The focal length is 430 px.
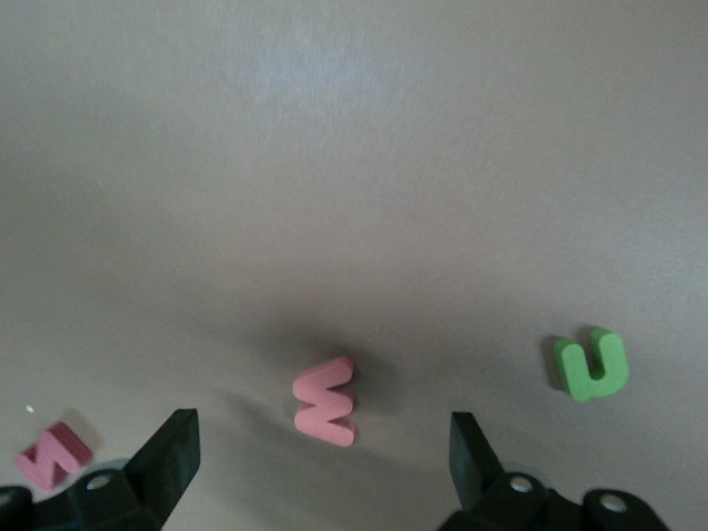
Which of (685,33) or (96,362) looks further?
(96,362)

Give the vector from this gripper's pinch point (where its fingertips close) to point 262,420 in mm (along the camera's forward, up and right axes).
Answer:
(18, -6, -29)

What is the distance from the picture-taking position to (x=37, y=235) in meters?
0.17

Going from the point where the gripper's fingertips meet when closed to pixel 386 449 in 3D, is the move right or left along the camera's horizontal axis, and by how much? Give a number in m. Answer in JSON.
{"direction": "right", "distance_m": 0.023}

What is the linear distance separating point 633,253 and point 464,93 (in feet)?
0.29

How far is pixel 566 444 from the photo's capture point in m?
0.18

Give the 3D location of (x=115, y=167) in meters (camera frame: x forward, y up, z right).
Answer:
(0.170, 0.040, -0.097)

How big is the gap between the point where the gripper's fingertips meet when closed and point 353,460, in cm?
3.1

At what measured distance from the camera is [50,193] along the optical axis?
173 mm

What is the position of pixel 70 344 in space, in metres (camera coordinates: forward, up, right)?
(0.181, -0.033, -0.122)

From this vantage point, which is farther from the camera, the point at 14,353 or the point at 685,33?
the point at 14,353

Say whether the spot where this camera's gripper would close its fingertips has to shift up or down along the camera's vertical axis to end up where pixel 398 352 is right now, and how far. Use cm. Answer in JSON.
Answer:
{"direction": "up", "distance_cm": 2.5}

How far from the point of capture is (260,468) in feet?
0.61

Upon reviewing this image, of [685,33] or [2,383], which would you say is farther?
[2,383]

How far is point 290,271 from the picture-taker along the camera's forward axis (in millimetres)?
172

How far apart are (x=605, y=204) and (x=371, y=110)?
97 millimetres

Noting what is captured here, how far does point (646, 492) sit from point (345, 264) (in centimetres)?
15.8

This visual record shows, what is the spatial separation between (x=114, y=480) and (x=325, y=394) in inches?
3.20

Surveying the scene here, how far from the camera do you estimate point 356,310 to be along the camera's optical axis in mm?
173

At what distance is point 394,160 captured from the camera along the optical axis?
0.540ft

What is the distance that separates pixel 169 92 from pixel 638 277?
0.645ft

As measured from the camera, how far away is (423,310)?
17.2cm

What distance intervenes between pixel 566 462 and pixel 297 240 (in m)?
0.14

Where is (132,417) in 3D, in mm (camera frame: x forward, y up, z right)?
(184, -65, -98)

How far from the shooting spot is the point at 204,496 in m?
0.19
